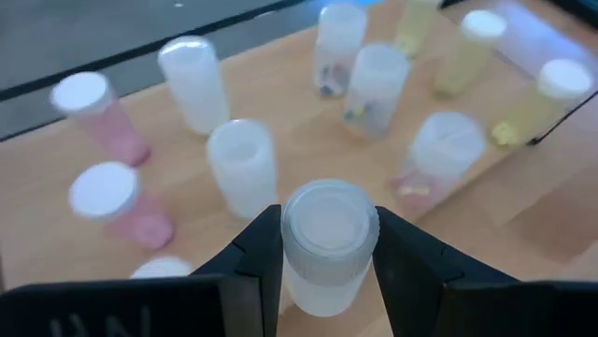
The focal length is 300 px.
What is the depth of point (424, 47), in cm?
28.0
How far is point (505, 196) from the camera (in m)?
0.261
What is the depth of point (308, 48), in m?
0.271
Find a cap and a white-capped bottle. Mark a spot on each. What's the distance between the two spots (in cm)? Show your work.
Cap: pixel (106, 186), depth ~ 13.1 cm
White-capped bottle: pixel (463, 64), depth ~ 22.0 cm
Gap in the image plane ~ 22.1 cm
Depth gap = 22.0 - 13.1 = 8.9 cm
Straight-line distance = sqrt(gap in the image plane**2 + depth gap**2) = sqrt(22.1**2 + 8.9**2) = 23.8 cm
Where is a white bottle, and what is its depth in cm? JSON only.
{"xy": [343, 17], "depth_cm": 20.1}
